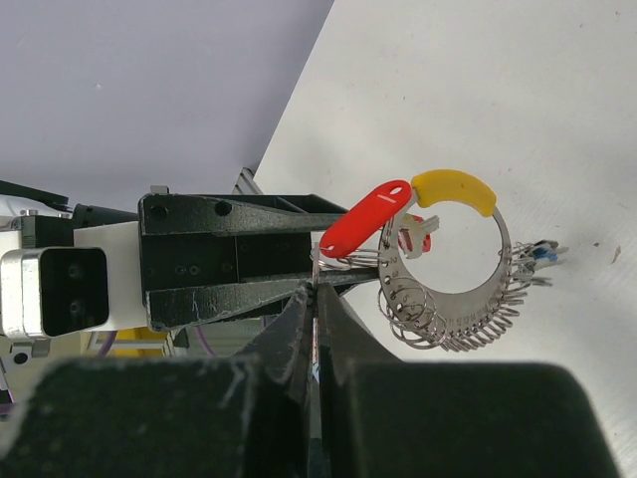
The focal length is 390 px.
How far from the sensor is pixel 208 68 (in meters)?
0.716

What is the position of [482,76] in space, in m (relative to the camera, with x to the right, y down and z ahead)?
(0.185, -0.189, 0.439)

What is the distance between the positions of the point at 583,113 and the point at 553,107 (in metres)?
0.029

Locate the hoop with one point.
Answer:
(468, 299)

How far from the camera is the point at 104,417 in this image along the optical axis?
0.102ft

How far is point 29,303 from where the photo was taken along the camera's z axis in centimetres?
16.3

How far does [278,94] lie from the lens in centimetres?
80.5

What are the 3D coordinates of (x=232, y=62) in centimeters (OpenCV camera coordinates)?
(-16.6, -34.0, 72.9)

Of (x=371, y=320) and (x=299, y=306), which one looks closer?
(x=299, y=306)

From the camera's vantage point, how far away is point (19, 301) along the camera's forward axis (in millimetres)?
163

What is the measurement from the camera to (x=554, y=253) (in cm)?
35.0

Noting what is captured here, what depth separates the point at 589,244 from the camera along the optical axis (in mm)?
331

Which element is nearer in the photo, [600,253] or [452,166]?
[600,253]

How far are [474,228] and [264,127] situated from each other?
557mm

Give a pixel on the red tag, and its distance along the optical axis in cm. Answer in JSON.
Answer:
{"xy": [367, 217], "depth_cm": 17.2}

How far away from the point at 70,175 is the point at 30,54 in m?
0.206

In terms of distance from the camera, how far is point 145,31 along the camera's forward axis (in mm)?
639

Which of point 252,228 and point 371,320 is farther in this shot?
point 371,320

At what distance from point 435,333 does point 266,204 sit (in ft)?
0.392
